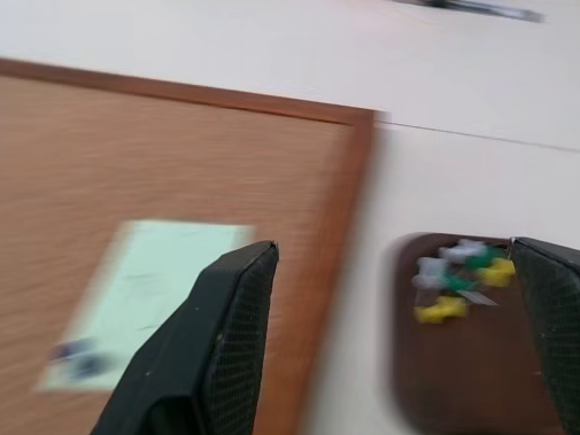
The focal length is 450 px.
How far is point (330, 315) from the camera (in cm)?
17.7
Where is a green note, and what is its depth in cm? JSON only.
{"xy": [154, 259], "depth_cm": 19.0}
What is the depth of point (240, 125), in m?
0.267
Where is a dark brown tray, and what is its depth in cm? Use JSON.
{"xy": [468, 382], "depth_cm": 16.2}
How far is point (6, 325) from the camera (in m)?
0.164
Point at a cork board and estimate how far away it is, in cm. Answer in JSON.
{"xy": [93, 150], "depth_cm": 24.2}
